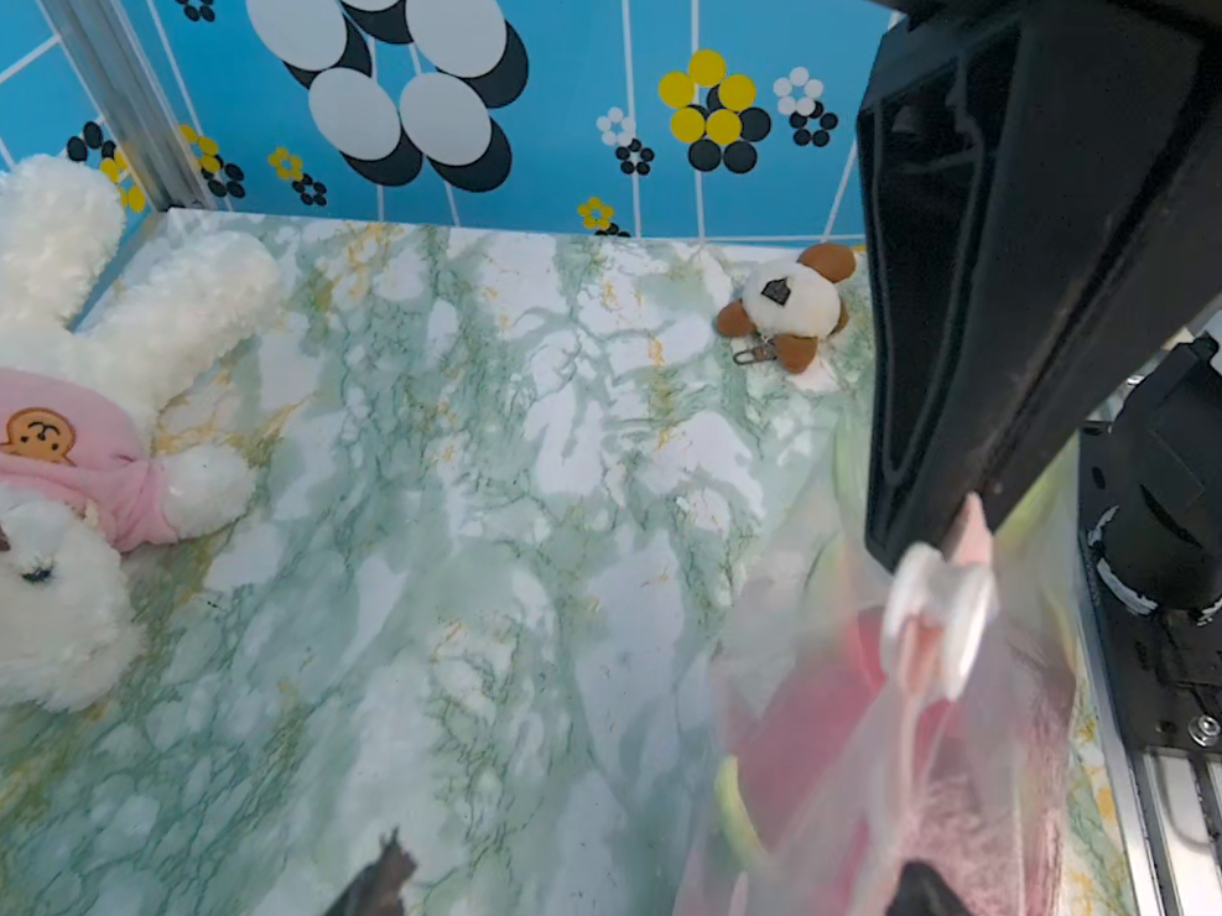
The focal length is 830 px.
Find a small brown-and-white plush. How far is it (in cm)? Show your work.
Position in the image: (784, 306)
Edge pixels: (756, 268), (837, 331)
Size in pixels = sqrt((837 - 756)**2 + (331 - 268)**2) = 103 px
Actual size ~ 7.1 cm
Depth = focal length * actual size / size in pixels = 830 * 7.1 / 103 = 57.2 cm
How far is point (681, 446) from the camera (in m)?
0.548
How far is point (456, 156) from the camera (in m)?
0.722
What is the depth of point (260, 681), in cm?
45.3
